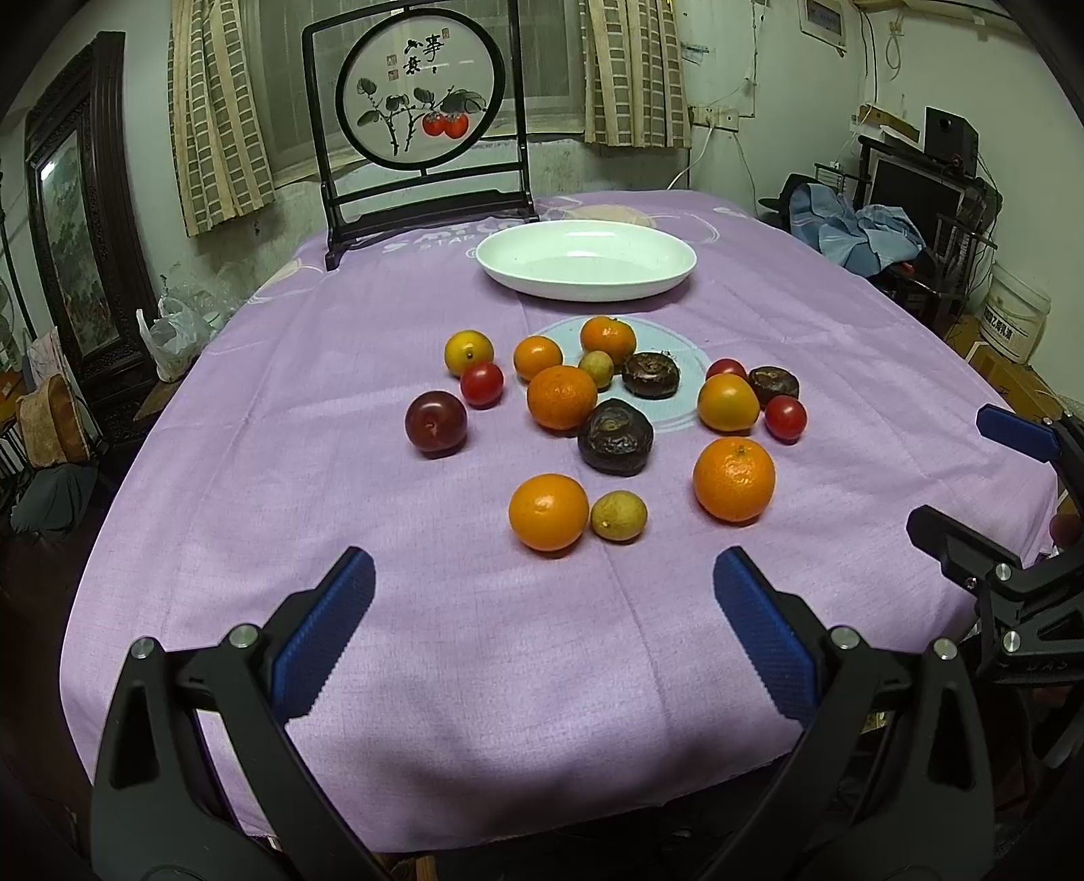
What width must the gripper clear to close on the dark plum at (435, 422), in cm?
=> About 3.8 cm.
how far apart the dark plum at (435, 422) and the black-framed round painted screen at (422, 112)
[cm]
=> Somewhere around 57.8 cm.
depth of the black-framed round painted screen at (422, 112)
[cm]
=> 50.0 cm or so.
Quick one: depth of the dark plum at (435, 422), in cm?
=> About 23.7 cm.
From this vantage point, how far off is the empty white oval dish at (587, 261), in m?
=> Roughly 0.475 m from the viewpoint.
